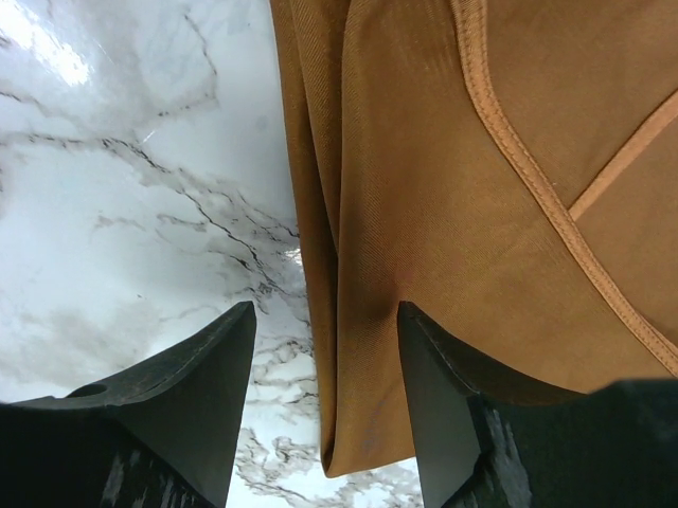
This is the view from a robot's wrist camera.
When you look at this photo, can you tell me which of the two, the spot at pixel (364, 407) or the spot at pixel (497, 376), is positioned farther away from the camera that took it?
the spot at pixel (364, 407)
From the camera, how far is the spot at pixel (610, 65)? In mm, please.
139 millimeters
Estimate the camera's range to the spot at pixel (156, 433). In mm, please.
70 millimeters
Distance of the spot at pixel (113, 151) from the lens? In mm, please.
125 millimeters
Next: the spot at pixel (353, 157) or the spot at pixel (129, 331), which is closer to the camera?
the spot at pixel (353, 157)
